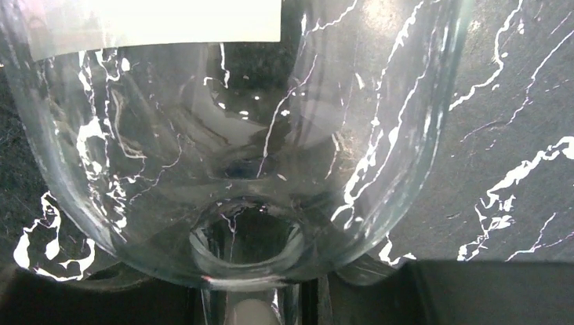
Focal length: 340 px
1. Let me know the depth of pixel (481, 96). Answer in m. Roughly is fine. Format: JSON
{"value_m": 0.13}
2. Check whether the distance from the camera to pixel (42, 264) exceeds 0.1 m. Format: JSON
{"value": true}
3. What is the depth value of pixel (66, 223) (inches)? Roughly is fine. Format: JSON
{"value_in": 6}
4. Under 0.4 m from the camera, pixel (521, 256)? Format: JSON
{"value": true}
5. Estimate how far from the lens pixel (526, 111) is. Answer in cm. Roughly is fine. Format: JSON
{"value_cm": 13}
